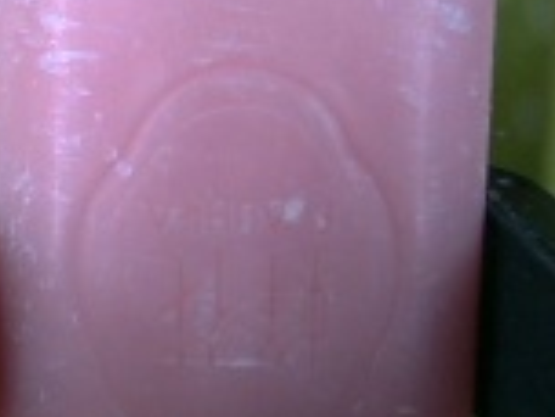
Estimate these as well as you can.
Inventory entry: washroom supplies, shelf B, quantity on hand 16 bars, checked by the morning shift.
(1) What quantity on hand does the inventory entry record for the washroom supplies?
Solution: 16 bars
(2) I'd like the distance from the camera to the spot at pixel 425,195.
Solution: 0.079 m
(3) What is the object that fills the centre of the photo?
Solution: A pink item resembling a soap bar
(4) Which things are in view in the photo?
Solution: A pink, soap-like block with a rounded emblem, a dark object at the right edge, and a yellowish-green background are in view.
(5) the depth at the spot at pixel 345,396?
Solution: 0.080 m
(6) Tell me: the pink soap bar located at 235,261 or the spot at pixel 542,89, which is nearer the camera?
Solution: The pink soap bar located at 235,261
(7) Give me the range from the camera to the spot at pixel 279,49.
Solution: 0.074 m
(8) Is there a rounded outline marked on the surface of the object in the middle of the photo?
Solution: Yes, there is.
